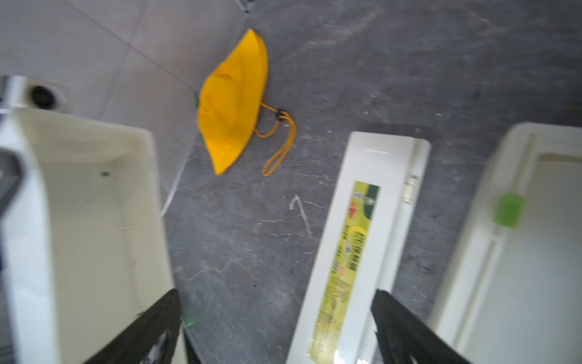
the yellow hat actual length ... 298 mm
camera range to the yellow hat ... 432 mm
